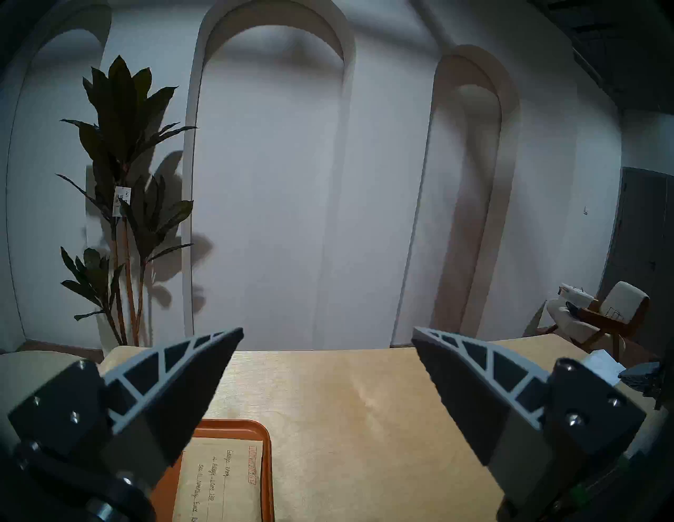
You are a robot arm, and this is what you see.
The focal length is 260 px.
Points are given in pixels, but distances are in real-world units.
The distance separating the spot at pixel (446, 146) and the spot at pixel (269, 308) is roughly 164 centimeters.
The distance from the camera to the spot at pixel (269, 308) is 162 centimeters.
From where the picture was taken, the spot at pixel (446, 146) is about 172 centimeters away.
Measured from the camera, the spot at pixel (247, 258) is 151 centimeters away.
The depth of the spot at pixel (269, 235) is 151 centimeters.
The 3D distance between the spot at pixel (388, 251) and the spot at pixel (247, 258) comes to 86 centimeters.
